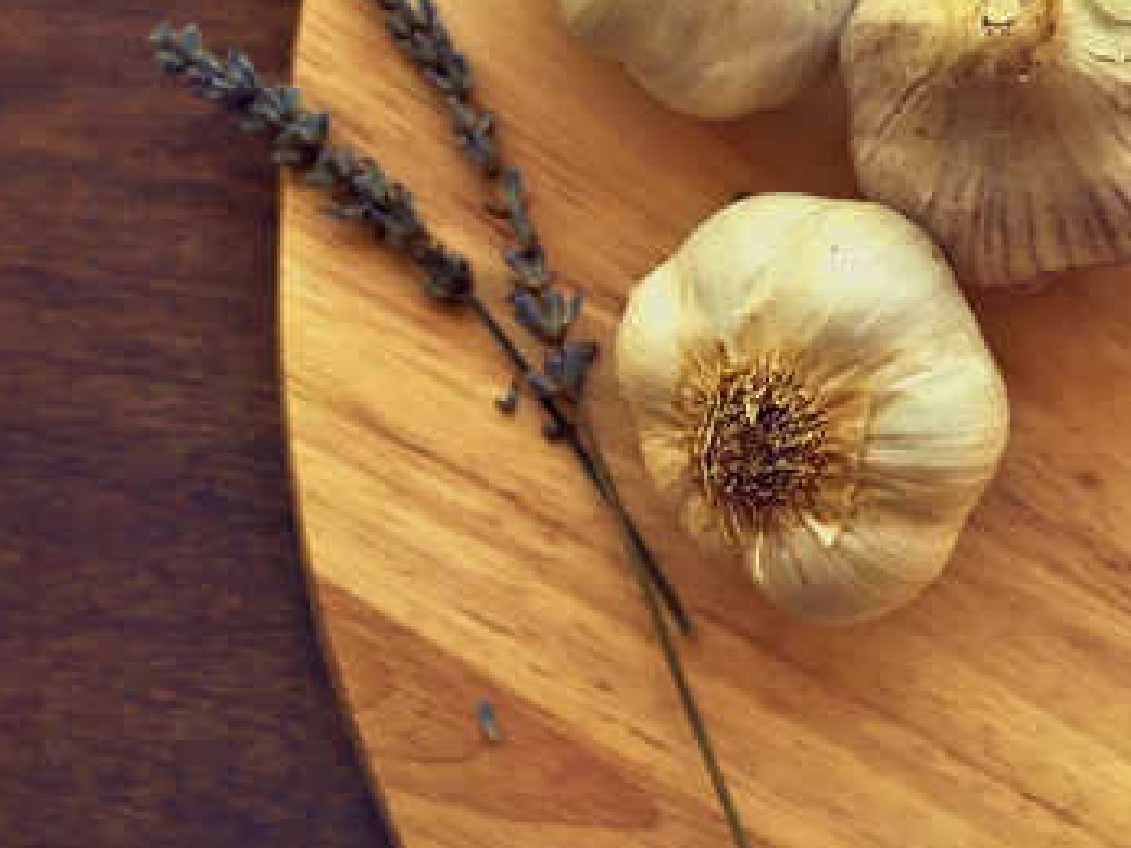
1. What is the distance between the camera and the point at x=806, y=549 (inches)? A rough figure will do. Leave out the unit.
14
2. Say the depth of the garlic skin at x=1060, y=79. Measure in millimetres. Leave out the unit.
340
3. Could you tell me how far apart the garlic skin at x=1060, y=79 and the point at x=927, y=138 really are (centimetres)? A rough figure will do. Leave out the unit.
2
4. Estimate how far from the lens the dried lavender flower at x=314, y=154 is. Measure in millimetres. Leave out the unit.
380
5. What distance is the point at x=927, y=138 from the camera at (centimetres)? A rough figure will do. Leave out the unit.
35
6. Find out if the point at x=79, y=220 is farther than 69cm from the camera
No.
